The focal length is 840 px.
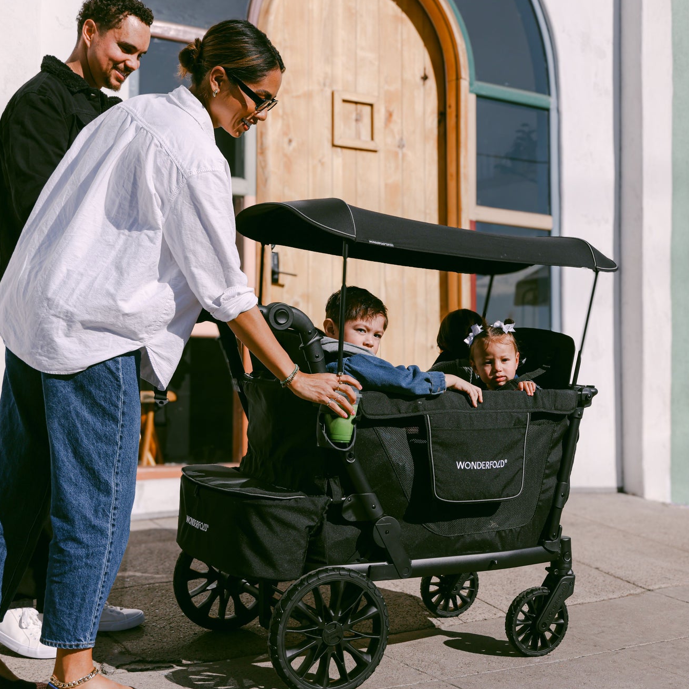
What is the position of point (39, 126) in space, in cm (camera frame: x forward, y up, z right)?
(261, 68, -95)

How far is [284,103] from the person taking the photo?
17.0ft

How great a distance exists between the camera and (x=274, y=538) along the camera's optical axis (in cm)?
240

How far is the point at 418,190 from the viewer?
568cm

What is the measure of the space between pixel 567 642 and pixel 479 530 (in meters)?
0.69

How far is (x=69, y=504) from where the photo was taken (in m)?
2.21

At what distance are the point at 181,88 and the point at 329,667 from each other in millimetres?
1772

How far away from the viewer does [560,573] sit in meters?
2.95

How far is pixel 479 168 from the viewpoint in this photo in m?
5.86

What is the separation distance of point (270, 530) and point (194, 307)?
0.67 m

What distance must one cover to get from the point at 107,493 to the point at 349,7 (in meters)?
4.16

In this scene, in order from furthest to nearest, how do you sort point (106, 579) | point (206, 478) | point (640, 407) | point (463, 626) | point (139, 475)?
point (640, 407), point (139, 475), point (463, 626), point (206, 478), point (106, 579)

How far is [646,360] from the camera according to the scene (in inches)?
239

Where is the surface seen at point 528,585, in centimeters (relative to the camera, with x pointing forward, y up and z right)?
(372, -107, 81)

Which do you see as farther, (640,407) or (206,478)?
(640,407)

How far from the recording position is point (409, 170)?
5.65 metres

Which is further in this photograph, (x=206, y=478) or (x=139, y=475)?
(x=139, y=475)

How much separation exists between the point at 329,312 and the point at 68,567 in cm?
133

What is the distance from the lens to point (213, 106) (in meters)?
2.39

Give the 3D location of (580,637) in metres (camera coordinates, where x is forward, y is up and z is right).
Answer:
(3.12, -1.09, 0.87)

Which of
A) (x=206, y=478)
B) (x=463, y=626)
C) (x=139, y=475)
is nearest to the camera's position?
(x=206, y=478)

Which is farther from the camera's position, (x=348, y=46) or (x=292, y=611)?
(x=348, y=46)

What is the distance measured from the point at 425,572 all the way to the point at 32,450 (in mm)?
1230
